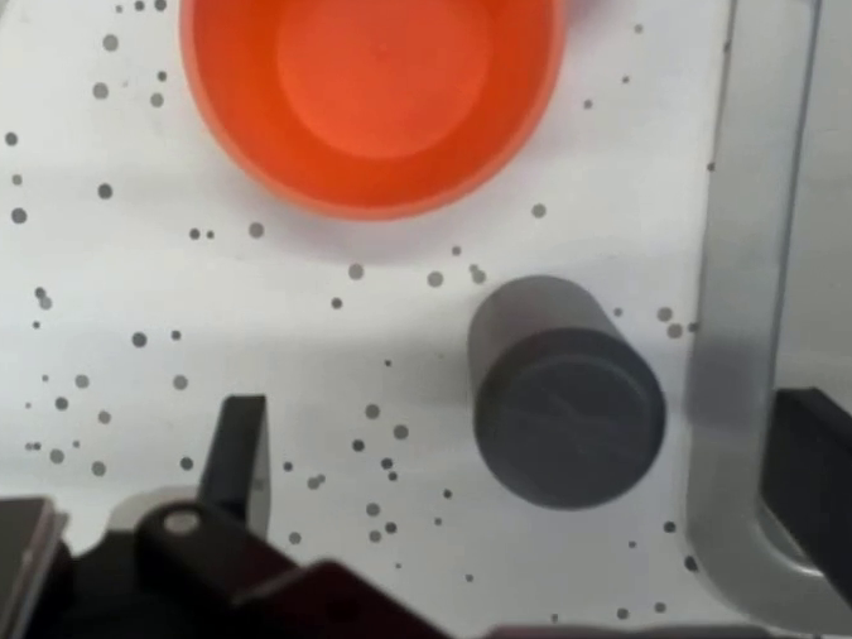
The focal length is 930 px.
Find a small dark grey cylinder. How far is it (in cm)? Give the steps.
Location: (564, 385)
Edges: (482, 454), (624, 340)
Size in the image = sqrt((624 - 482)**2 + (454 - 340)**2) = 182 px
Actual size ~ 2.6 cm
Distance from the camera = focal length * actual size / size in the image = 930 * 2.6 / 182 = 13.3 cm
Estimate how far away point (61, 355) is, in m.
0.197
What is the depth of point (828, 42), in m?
0.229
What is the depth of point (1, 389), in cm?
20.0
